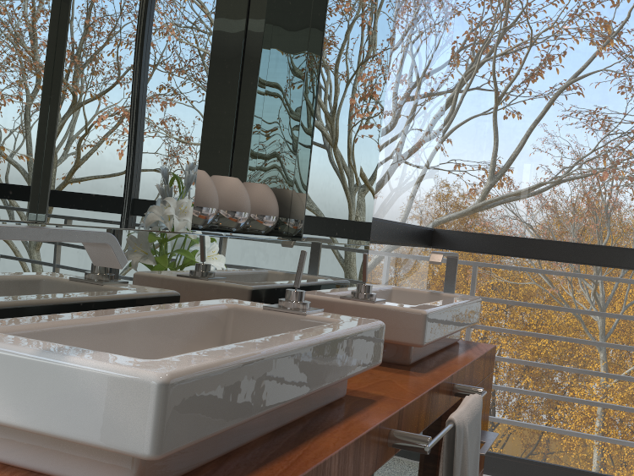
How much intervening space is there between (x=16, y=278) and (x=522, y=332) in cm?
676

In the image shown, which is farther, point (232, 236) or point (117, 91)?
point (232, 236)

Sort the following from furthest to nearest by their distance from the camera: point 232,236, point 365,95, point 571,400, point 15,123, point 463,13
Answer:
point 571,400
point 463,13
point 365,95
point 232,236
point 15,123

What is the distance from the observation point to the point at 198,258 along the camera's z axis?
1.56 m

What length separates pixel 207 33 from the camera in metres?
1.47

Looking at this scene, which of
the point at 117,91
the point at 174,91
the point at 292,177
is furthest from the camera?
the point at 292,177

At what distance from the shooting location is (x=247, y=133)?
207 centimetres

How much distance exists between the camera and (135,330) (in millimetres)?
1188

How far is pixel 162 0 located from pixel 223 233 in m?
0.54

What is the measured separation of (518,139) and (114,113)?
4.77 meters

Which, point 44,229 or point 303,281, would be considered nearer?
point 44,229

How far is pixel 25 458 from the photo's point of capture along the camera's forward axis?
2.87 ft

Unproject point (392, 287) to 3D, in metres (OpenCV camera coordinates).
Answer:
(0.25, 0.16, 2.48)

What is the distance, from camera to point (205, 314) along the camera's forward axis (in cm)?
138

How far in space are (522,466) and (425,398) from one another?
6.60 ft

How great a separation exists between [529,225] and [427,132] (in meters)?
20.5

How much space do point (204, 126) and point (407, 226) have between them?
4.36ft

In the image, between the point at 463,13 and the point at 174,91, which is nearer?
the point at 174,91

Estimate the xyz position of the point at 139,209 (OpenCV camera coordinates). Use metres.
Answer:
(-0.31, -0.05, 1.33)

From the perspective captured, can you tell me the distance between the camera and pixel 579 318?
33185 millimetres

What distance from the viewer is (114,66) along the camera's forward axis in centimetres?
123

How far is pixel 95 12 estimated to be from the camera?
3.84 ft

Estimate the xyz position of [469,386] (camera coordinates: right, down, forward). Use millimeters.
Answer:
(366, 357, 1788)
